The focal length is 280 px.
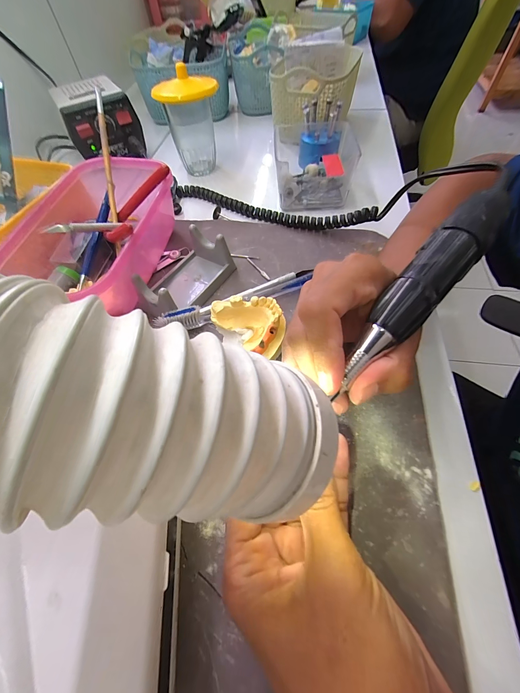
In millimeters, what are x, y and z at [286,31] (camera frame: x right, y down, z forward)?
(44, -518, 455)

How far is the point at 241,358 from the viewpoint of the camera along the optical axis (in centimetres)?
8.8

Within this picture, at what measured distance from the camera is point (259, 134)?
0.539 meters

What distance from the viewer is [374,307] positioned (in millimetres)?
154

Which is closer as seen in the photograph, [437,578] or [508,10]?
[437,578]

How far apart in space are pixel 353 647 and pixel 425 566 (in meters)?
0.098

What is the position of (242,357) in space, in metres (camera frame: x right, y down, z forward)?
(-0.006, 0.003, 0.089)

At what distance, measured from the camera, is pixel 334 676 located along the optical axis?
0.090 meters

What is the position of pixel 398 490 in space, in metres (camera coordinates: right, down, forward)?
(0.091, 0.095, 0.182)

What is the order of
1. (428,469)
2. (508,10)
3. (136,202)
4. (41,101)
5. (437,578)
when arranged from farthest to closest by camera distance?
(508,10)
(41,101)
(136,202)
(428,469)
(437,578)

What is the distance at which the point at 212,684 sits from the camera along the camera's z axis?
140 mm

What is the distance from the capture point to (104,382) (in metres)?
0.058

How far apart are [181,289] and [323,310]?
0.638ft

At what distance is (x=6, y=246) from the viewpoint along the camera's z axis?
27.9 centimetres

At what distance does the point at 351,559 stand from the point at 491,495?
15.29 inches

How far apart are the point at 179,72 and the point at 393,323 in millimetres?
423

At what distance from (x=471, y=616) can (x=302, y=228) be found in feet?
1.137

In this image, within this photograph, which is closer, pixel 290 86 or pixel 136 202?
pixel 136 202

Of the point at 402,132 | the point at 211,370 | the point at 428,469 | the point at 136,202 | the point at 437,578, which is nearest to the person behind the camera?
the point at 211,370

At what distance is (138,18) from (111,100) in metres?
0.612

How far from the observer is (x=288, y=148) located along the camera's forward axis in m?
0.374

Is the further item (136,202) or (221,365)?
(136,202)

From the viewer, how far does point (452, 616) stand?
0.149 meters
